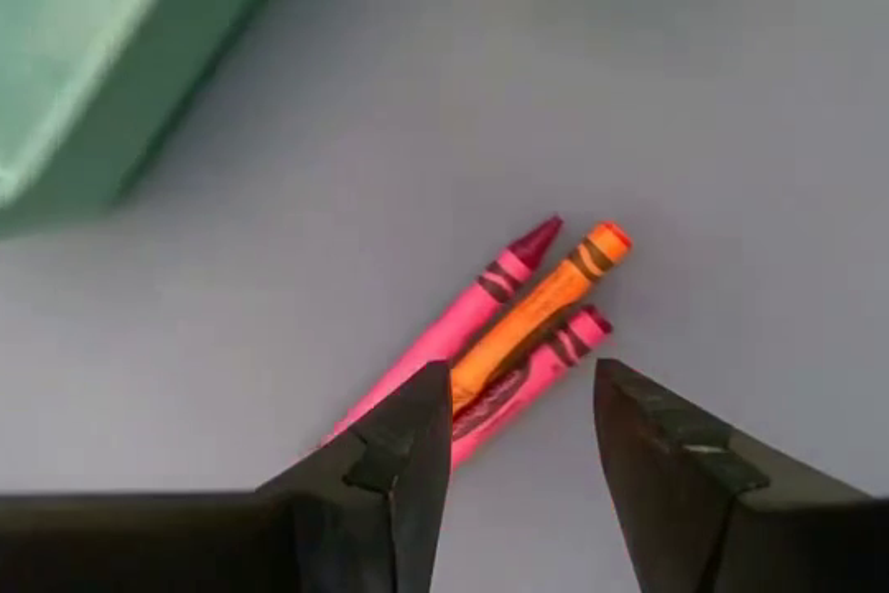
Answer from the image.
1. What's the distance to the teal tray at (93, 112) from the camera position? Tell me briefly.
It's about 9.4 cm away.
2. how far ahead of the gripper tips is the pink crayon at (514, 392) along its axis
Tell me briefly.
The pink crayon at (514, 392): 1.2 cm.
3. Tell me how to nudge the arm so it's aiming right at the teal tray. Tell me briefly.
About 7.8 cm left and 5.3 cm up.
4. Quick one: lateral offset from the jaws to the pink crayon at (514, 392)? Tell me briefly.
Looks like 0.2 cm left.
